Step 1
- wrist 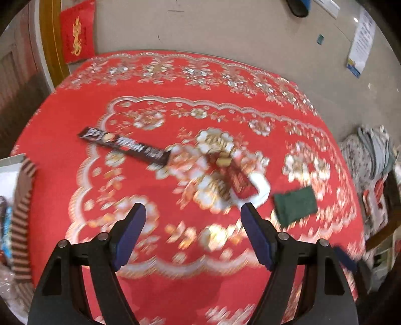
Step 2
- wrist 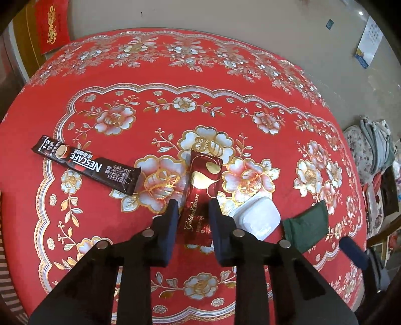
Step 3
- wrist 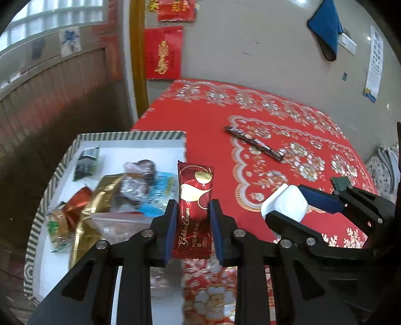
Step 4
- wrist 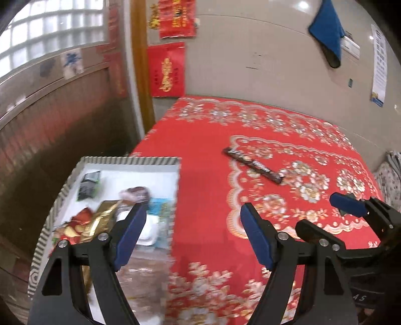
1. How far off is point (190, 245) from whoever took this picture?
19.9 cm
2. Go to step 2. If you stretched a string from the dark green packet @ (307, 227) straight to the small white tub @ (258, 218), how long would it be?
8.4 cm
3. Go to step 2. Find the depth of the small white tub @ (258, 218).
12.0 cm
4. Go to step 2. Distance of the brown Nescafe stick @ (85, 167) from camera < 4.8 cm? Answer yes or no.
no
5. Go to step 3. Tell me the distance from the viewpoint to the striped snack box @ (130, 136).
26.6 cm
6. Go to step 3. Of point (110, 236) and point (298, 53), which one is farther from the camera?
point (298, 53)
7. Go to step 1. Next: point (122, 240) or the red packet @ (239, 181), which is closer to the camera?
point (122, 240)
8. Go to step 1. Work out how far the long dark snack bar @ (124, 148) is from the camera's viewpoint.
18.6 cm
